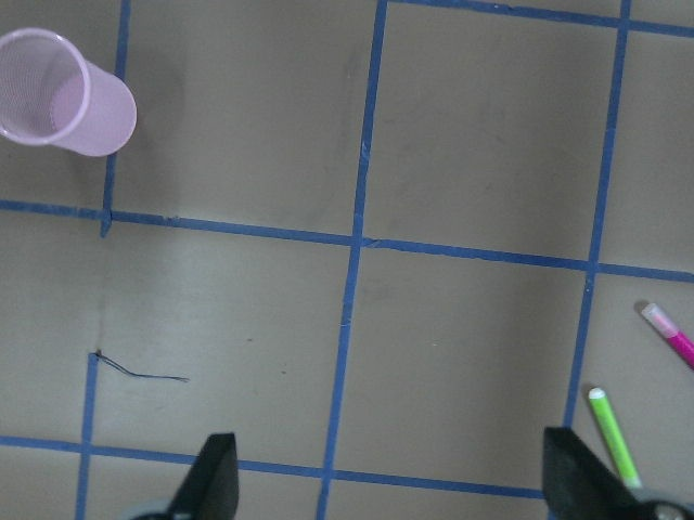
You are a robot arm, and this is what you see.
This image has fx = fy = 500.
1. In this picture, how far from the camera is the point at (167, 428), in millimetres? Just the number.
511
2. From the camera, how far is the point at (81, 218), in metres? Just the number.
0.495
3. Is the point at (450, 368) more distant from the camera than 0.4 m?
yep
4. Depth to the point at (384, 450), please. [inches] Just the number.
20.3
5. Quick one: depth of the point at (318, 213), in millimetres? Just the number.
498
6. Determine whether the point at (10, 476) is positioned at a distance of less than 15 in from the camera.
nope
